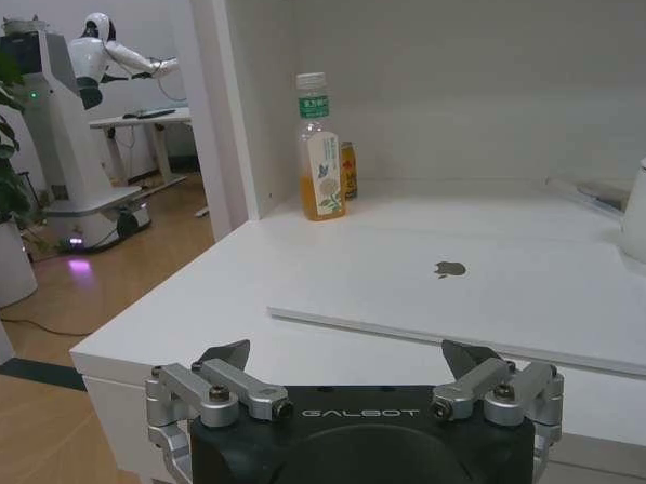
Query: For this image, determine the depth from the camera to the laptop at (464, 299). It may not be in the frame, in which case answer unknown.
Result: approximately 37.0 cm
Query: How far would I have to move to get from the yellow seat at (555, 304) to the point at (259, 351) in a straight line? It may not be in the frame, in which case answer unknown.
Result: unknown
